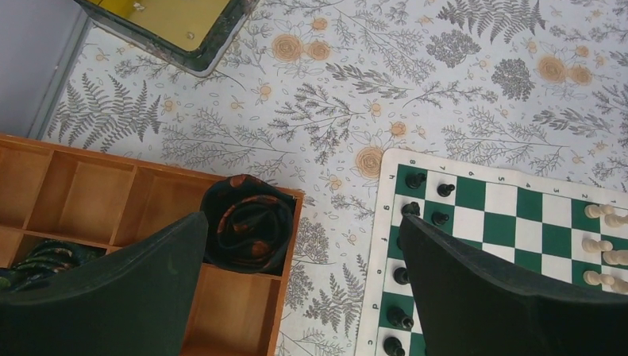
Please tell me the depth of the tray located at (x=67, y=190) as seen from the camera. 36.6 cm.
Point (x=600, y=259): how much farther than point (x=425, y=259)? 28.8 cm.
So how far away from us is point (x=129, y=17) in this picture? 42.4 cm.
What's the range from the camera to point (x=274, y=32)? 43.9 cm.
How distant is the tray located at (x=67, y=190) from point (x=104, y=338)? 36.9 cm.
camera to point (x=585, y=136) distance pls 44.4 cm.
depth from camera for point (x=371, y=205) 39.9 cm.
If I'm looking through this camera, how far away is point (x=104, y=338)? 7.3 cm.
